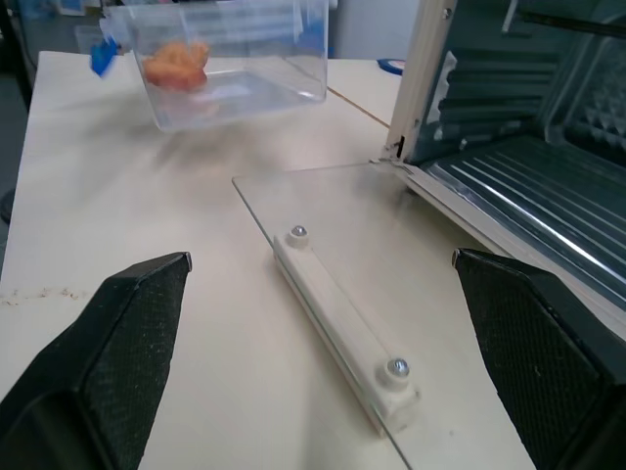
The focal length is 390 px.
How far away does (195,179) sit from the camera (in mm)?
341

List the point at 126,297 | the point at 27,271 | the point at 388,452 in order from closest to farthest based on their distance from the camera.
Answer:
the point at 126,297, the point at 388,452, the point at 27,271

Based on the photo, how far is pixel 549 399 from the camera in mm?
65

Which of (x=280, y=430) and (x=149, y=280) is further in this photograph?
(x=280, y=430)

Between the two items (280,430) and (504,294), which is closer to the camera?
(504,294)

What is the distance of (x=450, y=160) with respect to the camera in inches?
13.28

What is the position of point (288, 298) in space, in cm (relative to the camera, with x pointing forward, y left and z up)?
(23.0, 1.2, -3.8)

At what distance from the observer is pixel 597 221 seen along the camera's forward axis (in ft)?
0.900

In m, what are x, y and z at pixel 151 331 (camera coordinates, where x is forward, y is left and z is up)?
(0.076, 0.031, -0.019)

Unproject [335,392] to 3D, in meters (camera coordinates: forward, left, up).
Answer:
(0.181, -0.013, -0.075)

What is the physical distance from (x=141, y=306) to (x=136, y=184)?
0.925ft

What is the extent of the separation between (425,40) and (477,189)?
0.391 feet

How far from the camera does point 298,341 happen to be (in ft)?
0.669

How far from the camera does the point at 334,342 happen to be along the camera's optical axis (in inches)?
7.48

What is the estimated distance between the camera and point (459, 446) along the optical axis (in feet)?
0.532

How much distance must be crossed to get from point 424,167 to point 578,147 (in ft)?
0.596

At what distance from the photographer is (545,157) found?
36.1cm

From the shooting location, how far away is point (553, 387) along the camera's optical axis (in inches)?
2.52

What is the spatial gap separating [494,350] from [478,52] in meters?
0.292

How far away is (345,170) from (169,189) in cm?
16.5

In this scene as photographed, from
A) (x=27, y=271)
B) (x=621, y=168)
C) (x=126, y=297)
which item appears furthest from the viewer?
(x=621, y=168)

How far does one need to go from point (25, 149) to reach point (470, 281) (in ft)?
1.347
